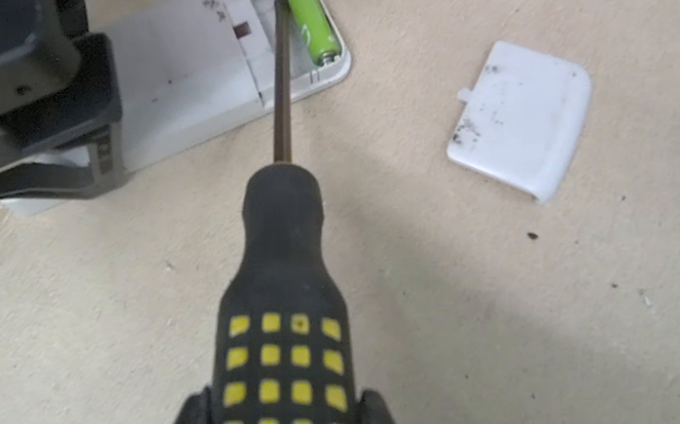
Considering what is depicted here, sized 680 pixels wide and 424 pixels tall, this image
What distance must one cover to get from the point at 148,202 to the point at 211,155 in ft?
0.09

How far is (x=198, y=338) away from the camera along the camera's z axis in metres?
0.17

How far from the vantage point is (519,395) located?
0.16 metres

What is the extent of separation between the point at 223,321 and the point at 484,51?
0.15 metres

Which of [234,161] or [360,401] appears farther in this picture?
[234,161]

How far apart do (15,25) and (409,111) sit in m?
0.13

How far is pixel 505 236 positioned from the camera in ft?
0.58

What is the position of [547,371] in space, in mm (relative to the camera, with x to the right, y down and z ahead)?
(56, 40, 166)

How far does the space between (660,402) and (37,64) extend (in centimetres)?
17.2

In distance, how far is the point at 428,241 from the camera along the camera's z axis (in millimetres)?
176

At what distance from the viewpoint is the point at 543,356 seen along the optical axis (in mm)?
167

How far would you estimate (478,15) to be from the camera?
7.93 inches

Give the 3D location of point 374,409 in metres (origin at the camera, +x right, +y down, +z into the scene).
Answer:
(0.004, 0.026, 0.084)

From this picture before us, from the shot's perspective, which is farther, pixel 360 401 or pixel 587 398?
pixel 587 398

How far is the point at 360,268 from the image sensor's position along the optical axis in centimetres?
17.4

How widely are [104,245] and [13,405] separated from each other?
0.05 m

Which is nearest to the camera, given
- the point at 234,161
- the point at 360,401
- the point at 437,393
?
the point at 360,401

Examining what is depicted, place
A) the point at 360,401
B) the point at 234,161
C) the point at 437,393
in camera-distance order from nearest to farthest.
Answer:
the point at 360,401 → the point at 437,393 → the point at 234,161

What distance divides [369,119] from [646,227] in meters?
0.09

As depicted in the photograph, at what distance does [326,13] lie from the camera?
0.635ft

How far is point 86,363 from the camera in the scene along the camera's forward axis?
16.6cm

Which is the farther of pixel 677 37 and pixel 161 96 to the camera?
pixel 677 37

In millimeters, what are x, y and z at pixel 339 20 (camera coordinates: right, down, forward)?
(-1, -70, 202)
